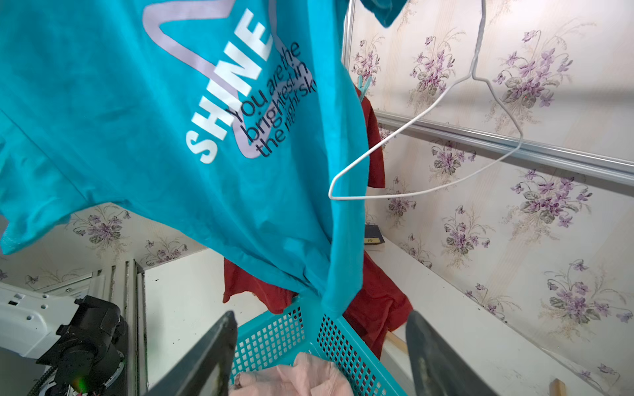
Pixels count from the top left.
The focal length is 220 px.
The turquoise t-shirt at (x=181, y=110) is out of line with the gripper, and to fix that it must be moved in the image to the right.
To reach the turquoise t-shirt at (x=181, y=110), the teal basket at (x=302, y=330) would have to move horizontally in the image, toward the left.
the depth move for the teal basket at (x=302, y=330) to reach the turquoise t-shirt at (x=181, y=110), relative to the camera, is closer
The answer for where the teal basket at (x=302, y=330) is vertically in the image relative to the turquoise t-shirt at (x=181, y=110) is down.
